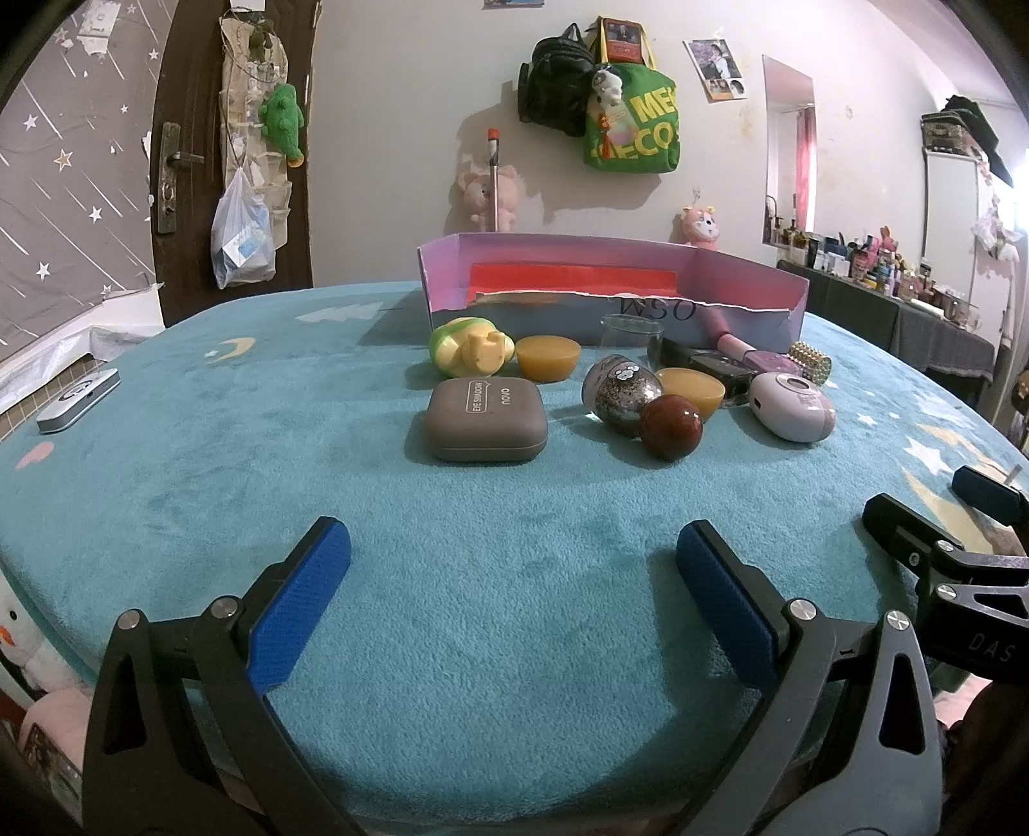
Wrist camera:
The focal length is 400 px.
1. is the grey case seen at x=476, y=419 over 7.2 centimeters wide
nope
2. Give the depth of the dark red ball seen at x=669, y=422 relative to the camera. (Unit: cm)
14.5
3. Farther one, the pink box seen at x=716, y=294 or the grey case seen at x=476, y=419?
pink box
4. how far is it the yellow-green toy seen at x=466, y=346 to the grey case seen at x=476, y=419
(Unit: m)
0.064
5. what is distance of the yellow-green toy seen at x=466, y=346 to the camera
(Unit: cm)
20.0
